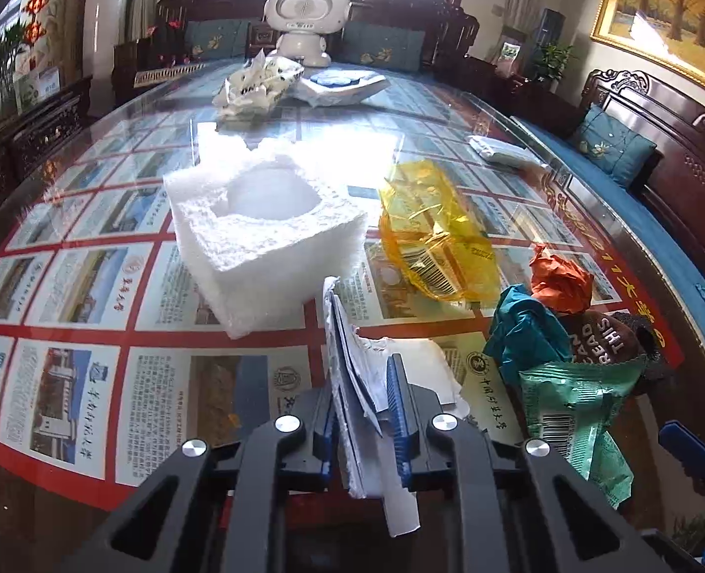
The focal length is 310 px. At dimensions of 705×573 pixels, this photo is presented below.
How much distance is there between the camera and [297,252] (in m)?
0.131

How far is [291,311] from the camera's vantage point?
0.534ft

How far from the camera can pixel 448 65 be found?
151.8 centimetres

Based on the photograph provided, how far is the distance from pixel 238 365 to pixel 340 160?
234 millimetres

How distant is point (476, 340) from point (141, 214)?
0.259 m

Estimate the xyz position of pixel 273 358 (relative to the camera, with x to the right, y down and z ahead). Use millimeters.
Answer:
(-38, 35, 143)

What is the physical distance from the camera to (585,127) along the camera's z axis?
3.754 ft

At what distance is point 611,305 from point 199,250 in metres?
0.334

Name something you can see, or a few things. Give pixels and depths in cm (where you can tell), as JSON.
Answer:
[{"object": "white foam block", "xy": [263, 235], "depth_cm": 12.5}, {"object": "flat white packet", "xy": [504, 148], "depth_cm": 39.7}, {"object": "torn white paper scrap", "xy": [356, 353]}, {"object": "yellow wrapper", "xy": [434, 235], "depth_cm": 15.2}, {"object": "patterned bag", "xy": [260, 83], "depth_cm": 34.9}, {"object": "table", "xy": [66, 276]}]

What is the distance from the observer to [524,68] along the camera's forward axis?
4.474 ft

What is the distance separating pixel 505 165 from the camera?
397 mm

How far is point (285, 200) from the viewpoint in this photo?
147 mm

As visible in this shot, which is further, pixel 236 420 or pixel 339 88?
pixel 339 88

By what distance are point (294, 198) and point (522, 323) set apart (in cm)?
13.0

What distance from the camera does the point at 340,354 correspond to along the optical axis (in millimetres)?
109

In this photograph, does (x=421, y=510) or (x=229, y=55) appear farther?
(x=229, y=55)

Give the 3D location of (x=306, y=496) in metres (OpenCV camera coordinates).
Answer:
(-0.020, 0.085, 0.102)

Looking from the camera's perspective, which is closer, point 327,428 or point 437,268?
point 327,428
